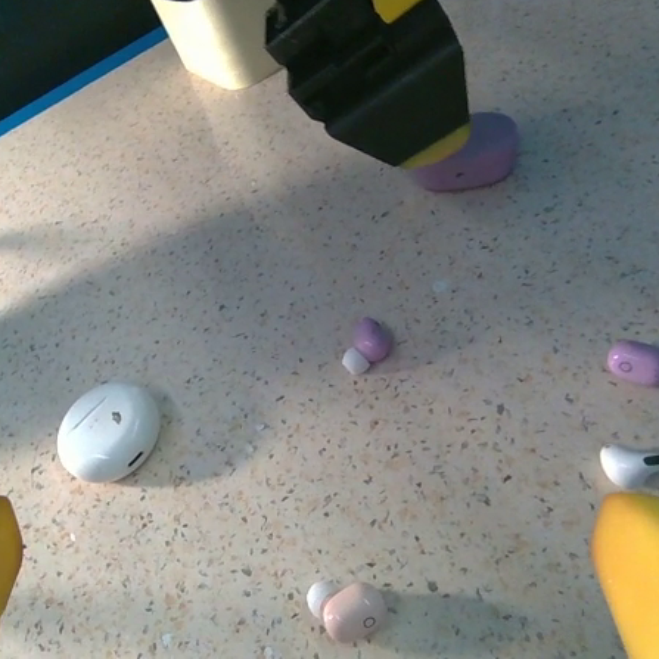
The lilac earbud at [367, 341] is the target; the vertical direction the white stemmed earbud at [647, 462] needs to travel in the image is up.
Between the white charging case at [109, 429] and the pink earbud at [351, 609], the object the gripper's fingertips would have to travel farther to reach is the white charging case.
The white stemmed earbud at [647, 462] is placed, relative to the lilac earbud at [367, 341], to the right in this shot.
